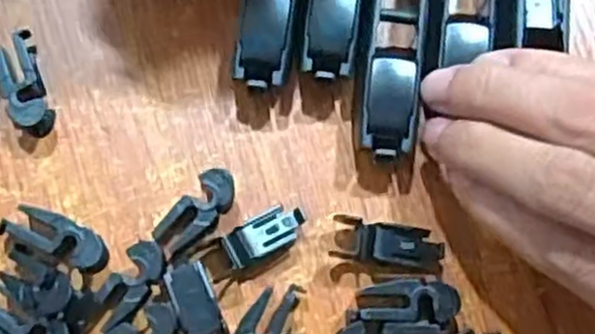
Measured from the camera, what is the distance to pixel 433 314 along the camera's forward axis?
0.200m

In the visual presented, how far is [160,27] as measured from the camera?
0.741 ft

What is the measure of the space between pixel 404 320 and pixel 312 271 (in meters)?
0.029

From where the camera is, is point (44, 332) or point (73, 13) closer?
point (44, 332)

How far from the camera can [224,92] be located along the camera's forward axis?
22.2 cm

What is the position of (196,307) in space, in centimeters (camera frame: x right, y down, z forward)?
(-2.7, 3.7, 19.8)

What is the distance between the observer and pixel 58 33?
0.732 ft

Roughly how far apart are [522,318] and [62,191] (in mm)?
134

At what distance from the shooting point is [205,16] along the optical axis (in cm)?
22.8

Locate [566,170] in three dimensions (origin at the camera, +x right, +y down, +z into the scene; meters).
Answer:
(0.059, 0.001, 0.170)

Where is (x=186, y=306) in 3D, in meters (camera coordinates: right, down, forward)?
(-0.029, 0.037, 0.197)

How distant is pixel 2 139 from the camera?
215 millimetres

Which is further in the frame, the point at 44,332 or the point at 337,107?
the point at 337,107

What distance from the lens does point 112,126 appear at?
21.8 cm

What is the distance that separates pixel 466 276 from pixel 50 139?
0.410 feet

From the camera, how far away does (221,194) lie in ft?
0.668

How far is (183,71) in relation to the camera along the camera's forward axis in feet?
0.729

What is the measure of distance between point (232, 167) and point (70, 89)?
0.054 meters

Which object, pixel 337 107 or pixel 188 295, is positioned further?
pixel 337 107

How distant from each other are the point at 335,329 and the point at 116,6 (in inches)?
4.54

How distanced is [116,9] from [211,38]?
3.0 cm
